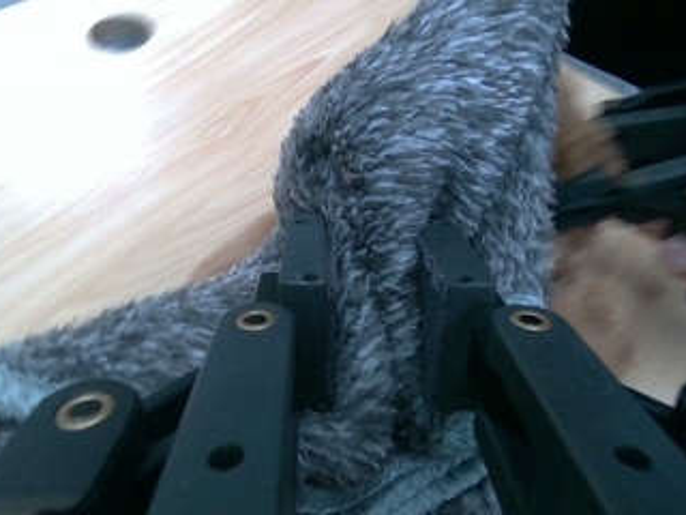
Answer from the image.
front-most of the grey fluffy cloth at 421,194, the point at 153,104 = The grey fluffy cloth at 421,194
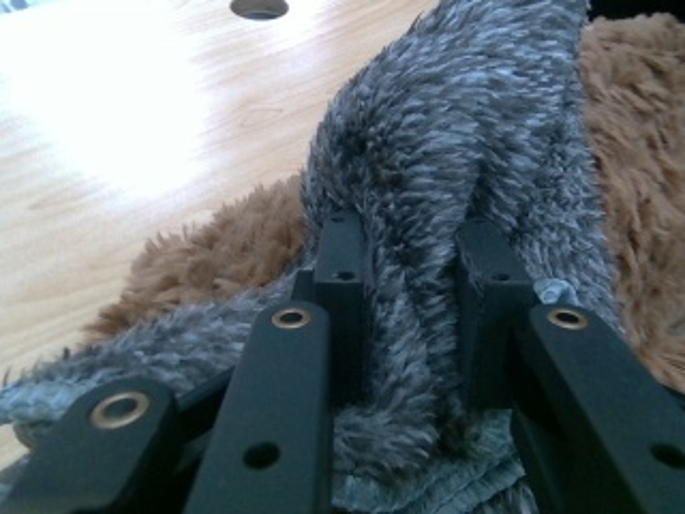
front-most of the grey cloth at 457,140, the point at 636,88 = The grey cloth at 457,140
